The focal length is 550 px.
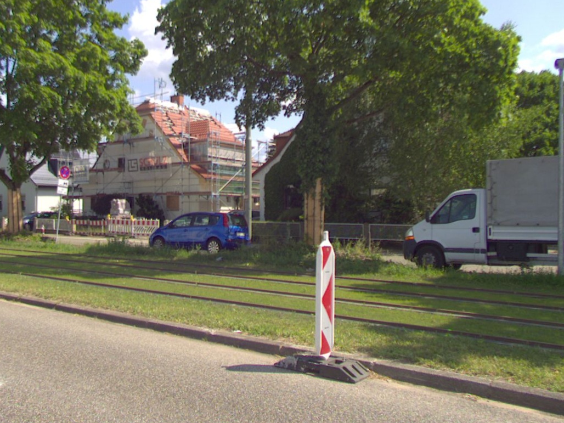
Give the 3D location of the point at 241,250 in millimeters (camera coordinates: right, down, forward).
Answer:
(-1317, 1204, 17487)

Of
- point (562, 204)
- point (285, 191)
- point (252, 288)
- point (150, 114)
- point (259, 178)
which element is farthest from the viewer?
point (150, 114)

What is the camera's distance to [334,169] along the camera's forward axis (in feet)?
55.8

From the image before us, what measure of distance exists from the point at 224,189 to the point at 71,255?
21109 millimetres

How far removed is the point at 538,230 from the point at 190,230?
34.7 ft

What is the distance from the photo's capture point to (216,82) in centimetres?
1636

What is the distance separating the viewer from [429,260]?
49.3 ft

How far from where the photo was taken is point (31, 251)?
2060cm

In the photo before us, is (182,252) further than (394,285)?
Yes

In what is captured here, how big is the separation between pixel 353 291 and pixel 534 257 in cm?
557

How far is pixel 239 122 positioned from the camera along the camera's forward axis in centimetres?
1898

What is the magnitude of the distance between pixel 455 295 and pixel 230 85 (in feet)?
38.3

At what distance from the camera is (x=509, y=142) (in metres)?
22.1

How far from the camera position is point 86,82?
22.4 meters

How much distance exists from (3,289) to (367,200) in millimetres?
17626

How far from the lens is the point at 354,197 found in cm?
2698

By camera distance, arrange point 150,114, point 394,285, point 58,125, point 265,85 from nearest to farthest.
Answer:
1. point 394,285
2. point 265,85
3. point 58,125
4. point 150,114

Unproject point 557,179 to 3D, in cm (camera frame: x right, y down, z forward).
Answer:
(611, -73, 1367)

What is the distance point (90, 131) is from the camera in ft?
103

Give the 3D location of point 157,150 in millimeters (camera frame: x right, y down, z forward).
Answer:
(-9050, -4298, 38748)

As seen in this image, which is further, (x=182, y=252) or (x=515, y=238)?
(x=182, y=252)

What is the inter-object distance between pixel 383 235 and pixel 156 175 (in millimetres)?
18309

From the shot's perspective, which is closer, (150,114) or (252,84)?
(252,84)
